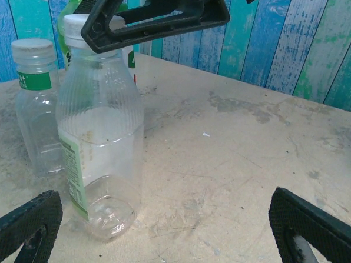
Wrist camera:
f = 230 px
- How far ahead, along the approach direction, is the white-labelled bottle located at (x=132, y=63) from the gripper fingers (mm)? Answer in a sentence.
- The forward distance from the fingertips along the tool axis to the white-labelled bottle located at (x=132, y=63) is 234 mm.
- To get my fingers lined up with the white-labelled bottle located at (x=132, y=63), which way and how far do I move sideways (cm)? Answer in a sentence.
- The lateral move that lines the hand up with the white-labelled bottle located at (x=132, y=63) is 4.3 cm left.
